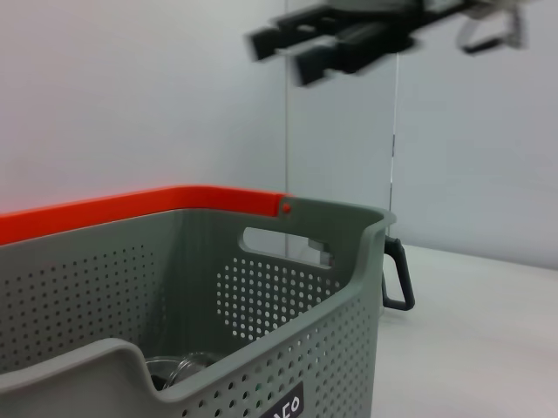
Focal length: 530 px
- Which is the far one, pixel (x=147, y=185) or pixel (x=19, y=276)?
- pixel (x=147, y=185)
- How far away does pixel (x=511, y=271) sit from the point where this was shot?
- 0.853 metres
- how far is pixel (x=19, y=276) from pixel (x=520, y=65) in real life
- 0.798 metres
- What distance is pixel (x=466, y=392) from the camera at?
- 0.517 metres
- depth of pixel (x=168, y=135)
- 0.542 metres
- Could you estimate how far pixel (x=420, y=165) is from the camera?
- 0.985 metres
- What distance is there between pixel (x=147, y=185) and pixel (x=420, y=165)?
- 0.607 metres
